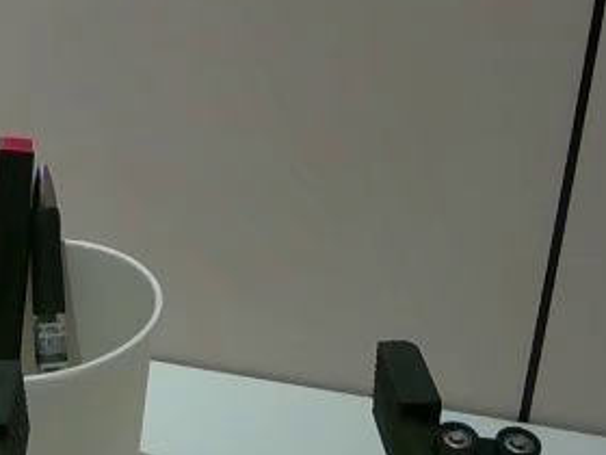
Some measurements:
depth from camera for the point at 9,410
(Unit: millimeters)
148 millimeters

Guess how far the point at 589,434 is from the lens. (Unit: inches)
17.0 inches

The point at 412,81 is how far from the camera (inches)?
14.5 inches

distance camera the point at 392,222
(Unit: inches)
15.7 inches

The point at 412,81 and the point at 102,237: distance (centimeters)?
17.2 centimeters

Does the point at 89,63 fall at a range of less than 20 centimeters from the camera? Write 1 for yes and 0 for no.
0

